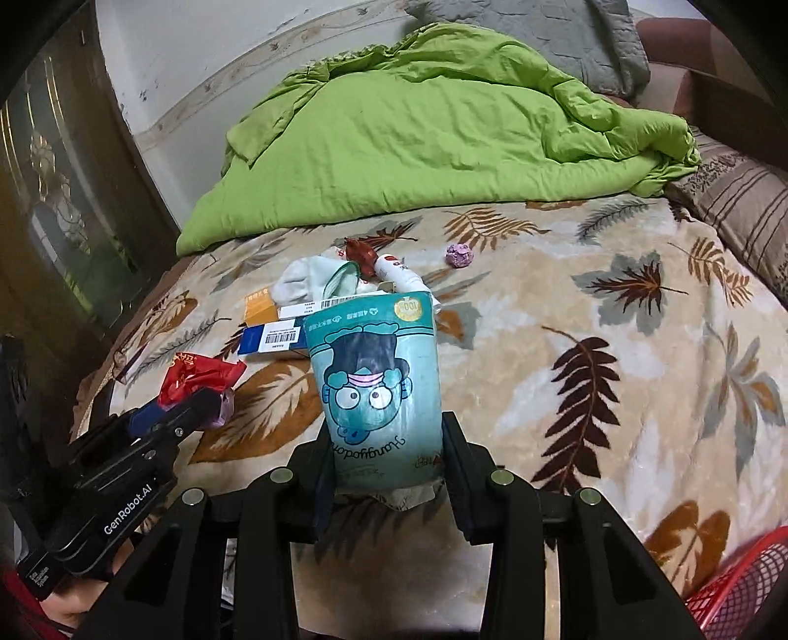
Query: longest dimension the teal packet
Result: Probably 0.070 m.
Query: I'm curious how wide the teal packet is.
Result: About 0.042 m, judging by the image.
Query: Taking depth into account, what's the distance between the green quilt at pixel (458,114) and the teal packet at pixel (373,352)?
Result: It's about 0.614 m.
